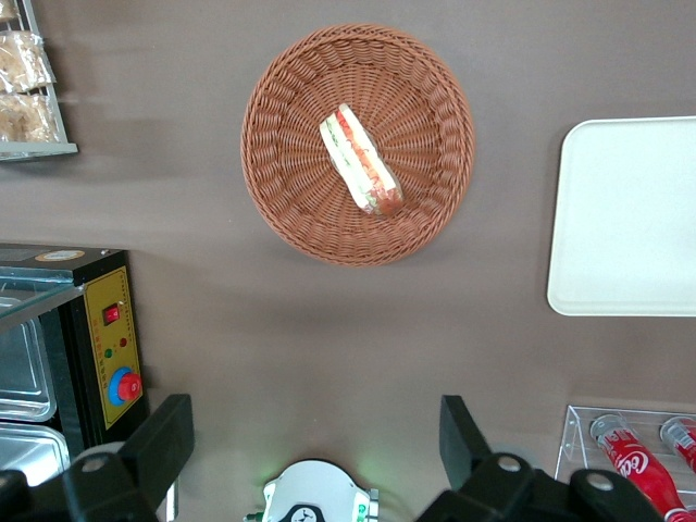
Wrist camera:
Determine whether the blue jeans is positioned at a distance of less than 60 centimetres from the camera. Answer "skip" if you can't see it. skip
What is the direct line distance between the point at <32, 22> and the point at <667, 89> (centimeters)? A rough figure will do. 82 centimetres
